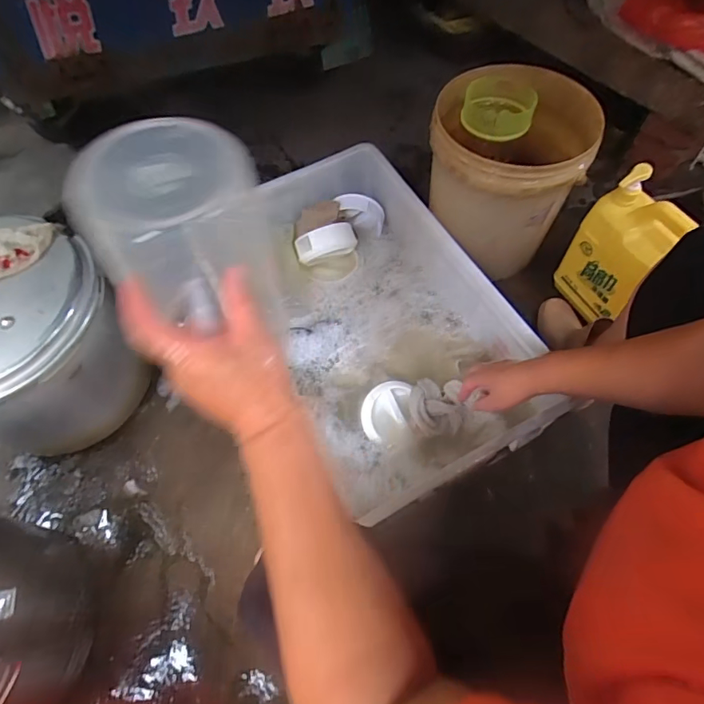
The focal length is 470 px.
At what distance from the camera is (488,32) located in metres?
1.25

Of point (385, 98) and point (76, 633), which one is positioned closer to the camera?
point (76, 633)

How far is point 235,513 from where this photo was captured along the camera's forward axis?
2.745 ft

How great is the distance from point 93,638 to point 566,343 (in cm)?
97.5

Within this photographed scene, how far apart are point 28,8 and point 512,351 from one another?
0.96 meters

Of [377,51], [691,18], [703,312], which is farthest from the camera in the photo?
[377,51]

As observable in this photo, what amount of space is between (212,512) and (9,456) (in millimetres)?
402

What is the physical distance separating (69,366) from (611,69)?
1.16 meters

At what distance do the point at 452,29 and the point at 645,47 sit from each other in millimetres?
519

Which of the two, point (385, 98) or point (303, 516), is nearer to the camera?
point (303, 516)

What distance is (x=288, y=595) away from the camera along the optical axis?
28.2cm

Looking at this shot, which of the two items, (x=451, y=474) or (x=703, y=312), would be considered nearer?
(x=703, y=312)

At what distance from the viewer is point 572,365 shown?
0.54 metres

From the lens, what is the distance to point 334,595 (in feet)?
0.92

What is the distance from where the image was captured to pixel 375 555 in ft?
1.01

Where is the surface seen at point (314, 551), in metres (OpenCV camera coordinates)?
(-0.024, 0.126, 0.293)

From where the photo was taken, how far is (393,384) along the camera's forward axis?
0.85m

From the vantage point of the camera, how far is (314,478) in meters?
0.32

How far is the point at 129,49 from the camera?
80.3 centimetres

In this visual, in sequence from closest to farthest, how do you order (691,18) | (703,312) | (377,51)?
(703,312) < (691,18) < (377,51)

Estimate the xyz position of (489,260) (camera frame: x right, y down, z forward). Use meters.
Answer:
(0.285, -0.189, 0.967)

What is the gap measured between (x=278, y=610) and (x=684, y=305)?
1.794 feet

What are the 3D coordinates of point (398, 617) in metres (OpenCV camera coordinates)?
(0.028, 0.161, 0.282)
